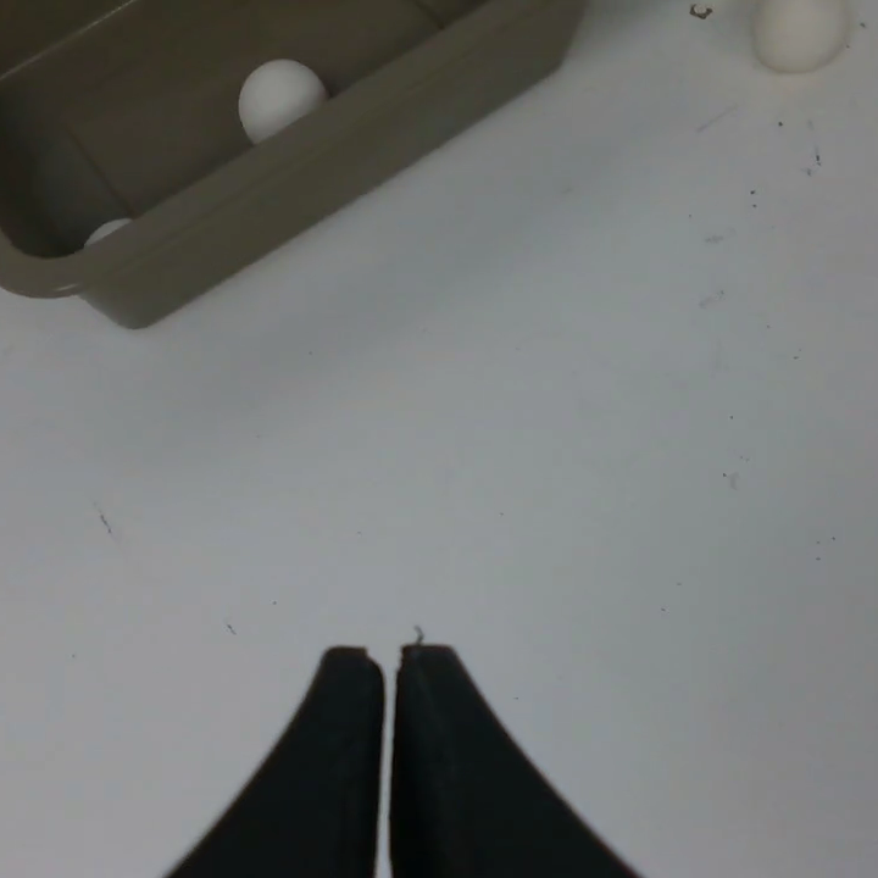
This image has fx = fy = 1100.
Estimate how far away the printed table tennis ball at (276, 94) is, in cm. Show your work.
Real size: about 3.5 cm
Edges: (241, 116), (313, 72)
Size in pixels = sqrt((313 - 241)^2 + (116 - 72)^2) = 84 px
Depth = focal length * real size / size in pixels = 1100 * 3.5 / 84 = 45.8 cm
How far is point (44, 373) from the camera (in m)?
0.466
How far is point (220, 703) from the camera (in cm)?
40.3
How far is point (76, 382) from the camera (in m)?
0.463
